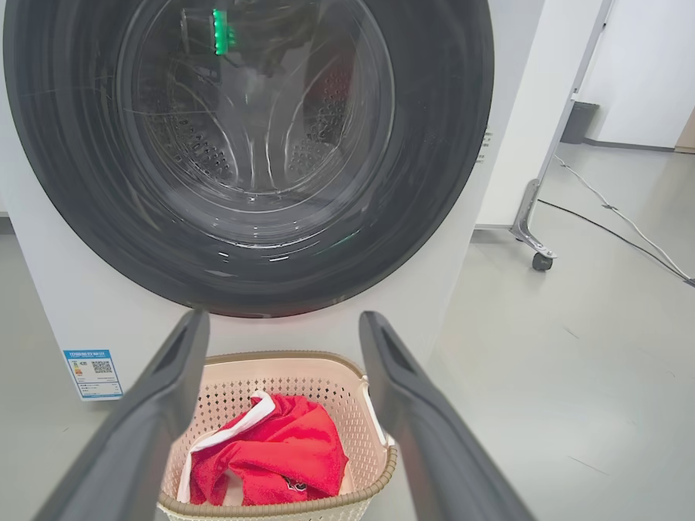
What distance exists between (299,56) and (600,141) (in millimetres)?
3808

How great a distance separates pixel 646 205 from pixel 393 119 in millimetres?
2289

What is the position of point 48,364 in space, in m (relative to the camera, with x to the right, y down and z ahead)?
(-0.511, 0.177, 0.567)

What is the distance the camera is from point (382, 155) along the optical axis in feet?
1.54

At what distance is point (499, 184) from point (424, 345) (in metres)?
0.79

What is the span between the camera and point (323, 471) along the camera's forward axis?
0.45 meters

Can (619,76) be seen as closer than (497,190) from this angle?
No

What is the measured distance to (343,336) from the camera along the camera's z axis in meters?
0.58

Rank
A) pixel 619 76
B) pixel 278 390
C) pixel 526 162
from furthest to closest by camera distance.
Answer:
1. pixel 619 76
2. pixel 526 162
3. pixel 278 390

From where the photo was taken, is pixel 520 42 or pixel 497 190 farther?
pixel 497 190

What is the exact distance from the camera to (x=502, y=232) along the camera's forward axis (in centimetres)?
140.6

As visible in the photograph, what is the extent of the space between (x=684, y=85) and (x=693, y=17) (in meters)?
0.51

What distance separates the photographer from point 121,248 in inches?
16.39

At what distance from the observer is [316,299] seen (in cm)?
49.1

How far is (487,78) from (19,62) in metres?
0.45

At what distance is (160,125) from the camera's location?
0.42 meters

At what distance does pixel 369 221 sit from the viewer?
0.48 meters

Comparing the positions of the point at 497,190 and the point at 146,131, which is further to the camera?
the point at 497,190

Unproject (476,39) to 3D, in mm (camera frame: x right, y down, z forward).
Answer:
(121, -210, 388)

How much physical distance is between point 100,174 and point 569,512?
0.86 meters

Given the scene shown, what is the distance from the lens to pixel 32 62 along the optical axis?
0.32m

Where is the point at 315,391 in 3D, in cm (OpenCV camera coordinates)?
(-4.6, 19.9, 56.0)

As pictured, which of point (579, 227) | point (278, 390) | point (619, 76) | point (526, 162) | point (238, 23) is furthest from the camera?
point (619, 76)
